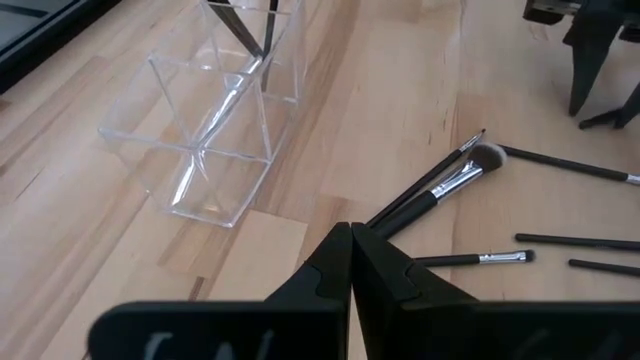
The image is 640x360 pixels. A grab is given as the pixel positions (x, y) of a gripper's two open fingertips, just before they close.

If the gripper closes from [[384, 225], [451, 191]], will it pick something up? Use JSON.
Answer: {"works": false, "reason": "too_narrow"}

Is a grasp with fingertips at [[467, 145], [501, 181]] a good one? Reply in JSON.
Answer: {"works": true}

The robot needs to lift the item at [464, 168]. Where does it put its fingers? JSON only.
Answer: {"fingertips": [[450, 138], [505, 197]]}

